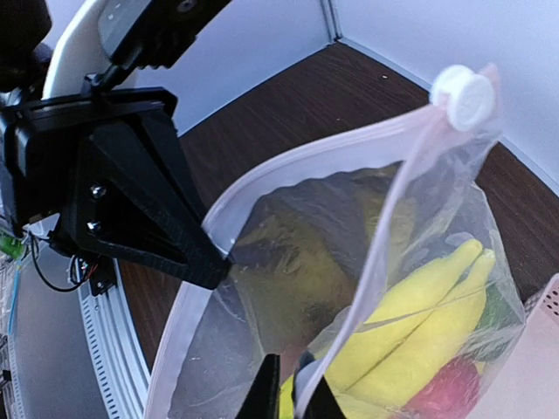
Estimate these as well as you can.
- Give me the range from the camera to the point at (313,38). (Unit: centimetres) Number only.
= 68.7
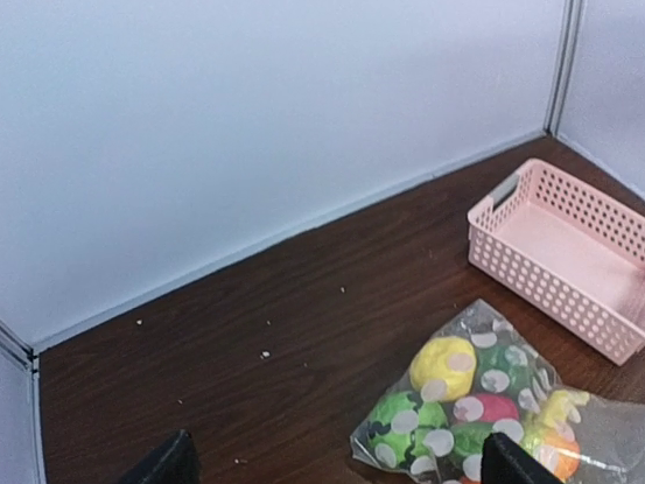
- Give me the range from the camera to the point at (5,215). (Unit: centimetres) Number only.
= 40.9
